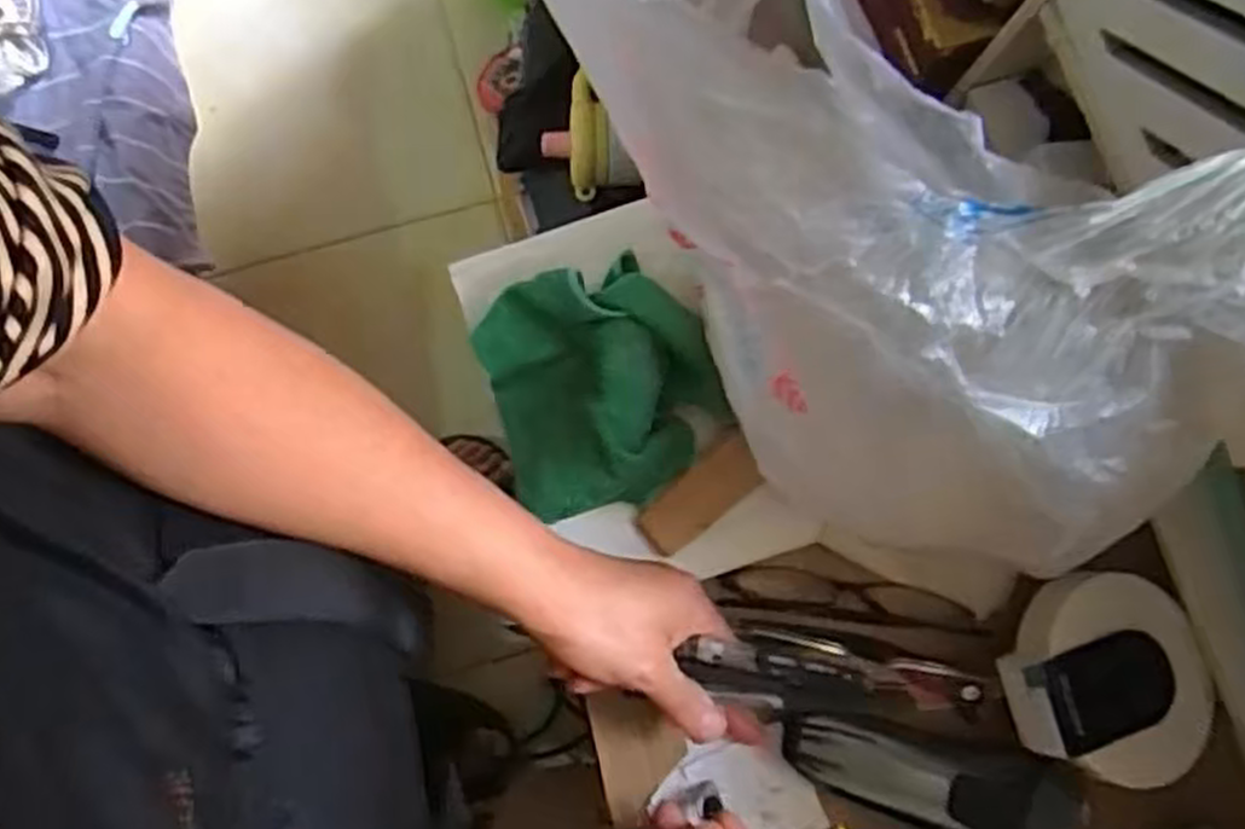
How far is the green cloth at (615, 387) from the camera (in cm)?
49.4
